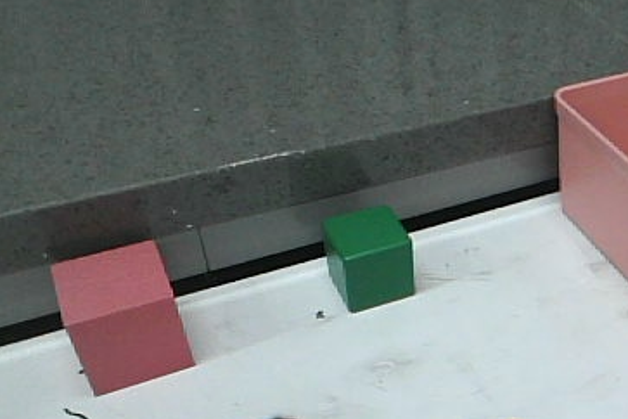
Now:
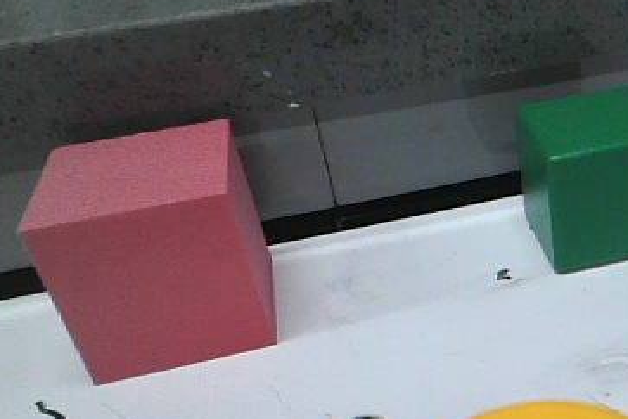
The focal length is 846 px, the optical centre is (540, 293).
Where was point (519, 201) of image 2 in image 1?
[324, 262]
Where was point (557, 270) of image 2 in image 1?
[350, 311]
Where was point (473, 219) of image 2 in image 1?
[297, 276]
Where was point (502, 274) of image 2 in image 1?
[319, 314]
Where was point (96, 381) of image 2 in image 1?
[96, 394]
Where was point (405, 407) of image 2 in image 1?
[276, 397]
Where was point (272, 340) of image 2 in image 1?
[193, 363]
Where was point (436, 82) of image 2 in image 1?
[272, 205]
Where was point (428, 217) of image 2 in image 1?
[268, 275]
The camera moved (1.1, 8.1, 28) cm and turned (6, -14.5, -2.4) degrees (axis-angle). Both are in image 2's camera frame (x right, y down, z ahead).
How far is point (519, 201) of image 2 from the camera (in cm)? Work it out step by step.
Match in image 1: (324, 262)
Lens distortion: small
Corrected for the turn = (324, 262) rotated by (-6, 14.5, 2.4) degrees = (542, 346)
Shift in y = 346 - 201 = 145 px
Pixels from centre = 346 - 293 = 53 px
Depth = (focal length * move down - pixels from centre * move ahead) / shift = (846 * 8.1 - 53 * 28) / 145 = (6852.6 - 1484) / 145 = 5368.6 / 145 = 37.0 cm
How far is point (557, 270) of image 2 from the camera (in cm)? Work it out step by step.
Match in image 1: (350, 311)
Lens distortion: small
Corrected for the turn = (350, 311) rotated by (-6, 14.5, 2.4) degrees = (564, 396)
Shift in y = 396 - 270 = 126 px
Pixels from centre = 396 - 293 = 103 px
Depth = (focal length * move down - pixels from centre * move ahead) / shift = (846 * 8.1 - 103 * 28) / 126 = (6852.6 - 2884) / 126 = 3968.6 / 126 = 31.5 cm
